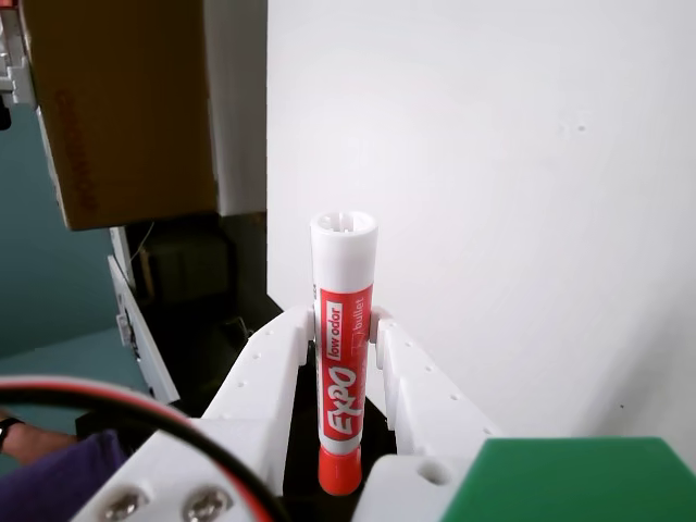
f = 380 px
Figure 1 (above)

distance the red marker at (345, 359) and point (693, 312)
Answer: 17.2 cm
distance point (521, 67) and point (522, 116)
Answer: 2.7 cm
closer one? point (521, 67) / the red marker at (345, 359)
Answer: the red marker at (345, 359)
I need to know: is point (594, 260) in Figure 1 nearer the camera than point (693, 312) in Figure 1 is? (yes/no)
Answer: no
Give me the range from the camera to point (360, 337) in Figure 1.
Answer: 14.3 cm
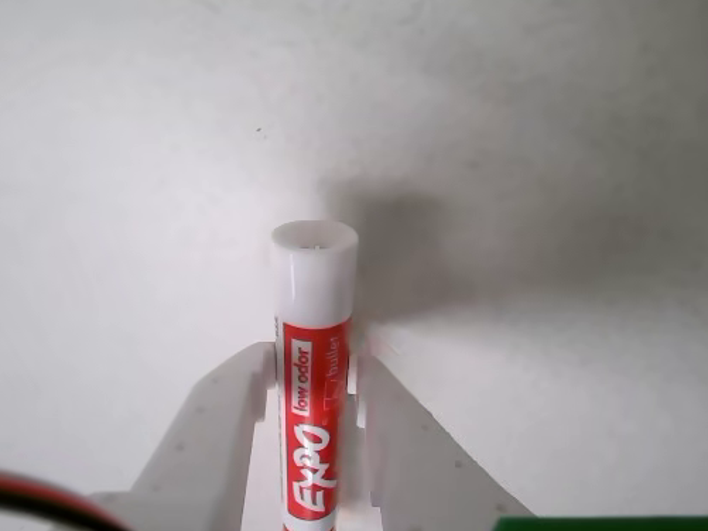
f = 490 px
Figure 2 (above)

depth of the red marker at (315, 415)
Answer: 13.6 cm
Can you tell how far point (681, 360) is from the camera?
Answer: 15.2 cm
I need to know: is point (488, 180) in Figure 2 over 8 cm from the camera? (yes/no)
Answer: yes
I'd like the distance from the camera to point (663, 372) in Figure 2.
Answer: 15.4 cm
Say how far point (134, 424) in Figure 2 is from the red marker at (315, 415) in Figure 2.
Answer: 8.3 cm
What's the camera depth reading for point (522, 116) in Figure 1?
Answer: 22.6 cm
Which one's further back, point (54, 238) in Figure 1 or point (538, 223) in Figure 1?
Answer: point (54, 238) in Figure 1
